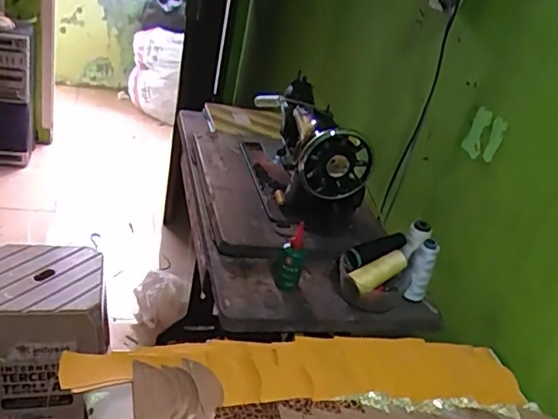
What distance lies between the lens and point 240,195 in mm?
1183

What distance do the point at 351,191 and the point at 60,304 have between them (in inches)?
29.60

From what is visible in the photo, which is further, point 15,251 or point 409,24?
point 15,251

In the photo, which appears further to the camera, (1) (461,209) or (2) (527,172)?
(1) (461,209)

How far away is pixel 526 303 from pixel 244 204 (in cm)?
55.4

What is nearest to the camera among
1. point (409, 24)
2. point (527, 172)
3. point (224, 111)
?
point (527, 172)

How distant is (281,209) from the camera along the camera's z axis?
1.17 metres

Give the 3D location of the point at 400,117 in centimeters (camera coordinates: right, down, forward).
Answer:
(29.6, -22.4, 137.5)

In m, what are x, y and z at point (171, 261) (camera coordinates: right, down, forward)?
(-0.467, 0.226, 2.452)

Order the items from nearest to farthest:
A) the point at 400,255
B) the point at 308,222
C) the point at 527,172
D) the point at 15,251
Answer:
the point at 527,172 < the point at 400,255 < the point at 308,222 < the point at 15,251

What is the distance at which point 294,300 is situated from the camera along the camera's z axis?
938 millimetres

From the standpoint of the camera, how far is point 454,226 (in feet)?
3.51

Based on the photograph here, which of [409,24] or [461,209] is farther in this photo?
[409,24]

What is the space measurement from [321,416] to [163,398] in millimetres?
198

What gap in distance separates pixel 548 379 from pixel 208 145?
94.0 cm

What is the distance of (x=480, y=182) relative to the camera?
1.01m

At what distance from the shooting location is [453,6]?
1068 millimetres

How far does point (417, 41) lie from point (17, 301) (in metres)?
1.11

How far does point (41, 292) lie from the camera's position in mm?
1381

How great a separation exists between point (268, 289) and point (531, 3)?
0.63m

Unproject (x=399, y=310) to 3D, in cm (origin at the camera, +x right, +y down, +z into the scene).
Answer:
(20.9, 17.6, 98.2)

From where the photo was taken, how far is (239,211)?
3.714 ft

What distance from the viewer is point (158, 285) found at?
6.173 feet
